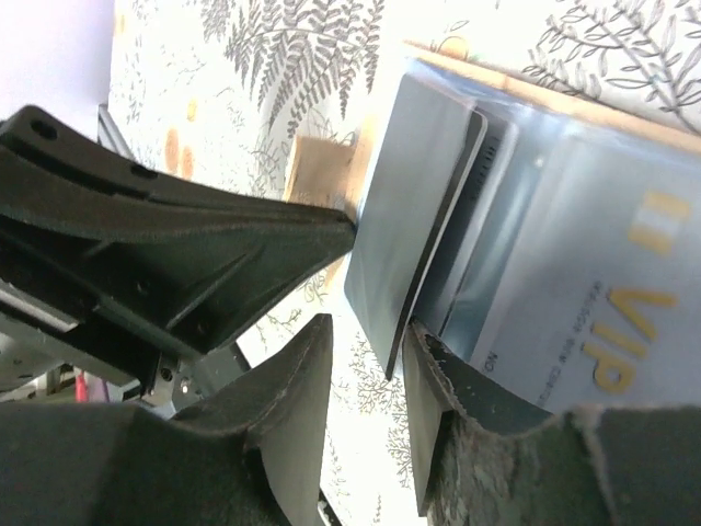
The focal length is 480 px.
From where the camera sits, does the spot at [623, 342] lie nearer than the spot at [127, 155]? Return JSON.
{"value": true}
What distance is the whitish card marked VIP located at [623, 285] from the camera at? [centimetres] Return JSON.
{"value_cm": 9.9}
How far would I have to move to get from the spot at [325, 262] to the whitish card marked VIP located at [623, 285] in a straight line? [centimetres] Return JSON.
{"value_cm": 11.2}
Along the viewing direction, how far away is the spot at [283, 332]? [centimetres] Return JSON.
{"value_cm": 25.1}
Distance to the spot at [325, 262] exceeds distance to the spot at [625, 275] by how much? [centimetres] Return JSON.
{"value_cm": 8.9}
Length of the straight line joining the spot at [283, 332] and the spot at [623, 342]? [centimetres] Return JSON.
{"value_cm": 18.0}
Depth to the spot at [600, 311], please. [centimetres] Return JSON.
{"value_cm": 10.3}
